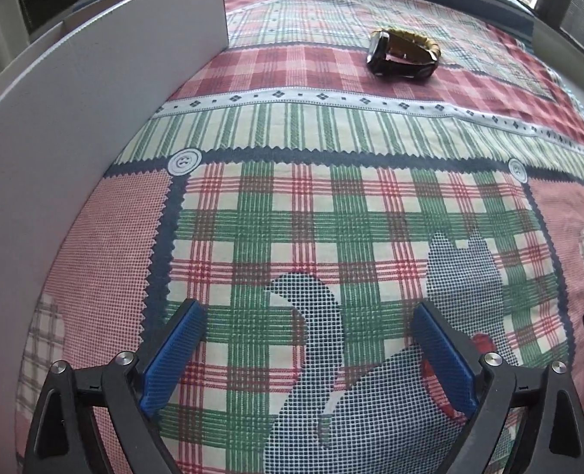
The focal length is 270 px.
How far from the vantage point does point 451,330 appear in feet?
0.268

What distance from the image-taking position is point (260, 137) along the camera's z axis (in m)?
0.159

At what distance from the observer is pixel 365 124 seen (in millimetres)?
167

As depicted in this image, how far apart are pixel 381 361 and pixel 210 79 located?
9.48 inches

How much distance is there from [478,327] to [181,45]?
0.288 meters

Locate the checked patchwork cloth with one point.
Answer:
(310, 210)

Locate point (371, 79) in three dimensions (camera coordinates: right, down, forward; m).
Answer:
(0.067, -0.137, 0.196)

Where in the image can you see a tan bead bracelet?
(418, 39)

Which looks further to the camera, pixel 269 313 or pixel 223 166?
pixel 223 166

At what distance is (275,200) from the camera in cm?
14.0

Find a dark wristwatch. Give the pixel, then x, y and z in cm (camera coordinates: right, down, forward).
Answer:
(400, 56), at (11.3, -19.2, 21.8)

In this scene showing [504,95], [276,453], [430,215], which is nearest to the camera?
[276,453]

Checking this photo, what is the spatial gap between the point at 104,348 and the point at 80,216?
9.1cm

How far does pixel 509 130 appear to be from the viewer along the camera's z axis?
0.173 m

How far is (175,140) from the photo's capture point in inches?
6.36

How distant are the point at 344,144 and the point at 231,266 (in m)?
0.101

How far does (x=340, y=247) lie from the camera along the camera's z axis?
0.129 metres

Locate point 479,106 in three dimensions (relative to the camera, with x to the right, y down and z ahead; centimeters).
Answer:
(17.9, -12.6, 18.8)

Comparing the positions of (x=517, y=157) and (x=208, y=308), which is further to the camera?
(x=517, y=157)

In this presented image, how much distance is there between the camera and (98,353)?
0.101 metres

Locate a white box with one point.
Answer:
(94, 85)
